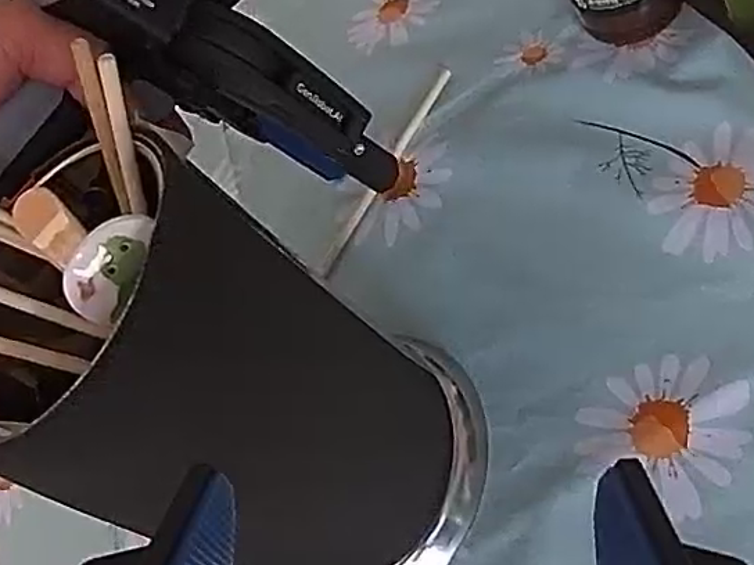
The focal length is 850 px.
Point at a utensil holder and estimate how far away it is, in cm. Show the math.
Location: (344, 439)
Endpoints: (123, 526), (316, 280)
Apparent size = sqrt((316 - 123)^2 + (526 - 280)^2) = 313 px
Actual size: about 9.3 cm
Distance from the camera = focal length * actual size / apparent size = 850 * 9.3 / 313 = 25.3 cm
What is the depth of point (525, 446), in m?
0.303
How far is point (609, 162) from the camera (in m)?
0.347
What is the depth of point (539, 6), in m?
0.420
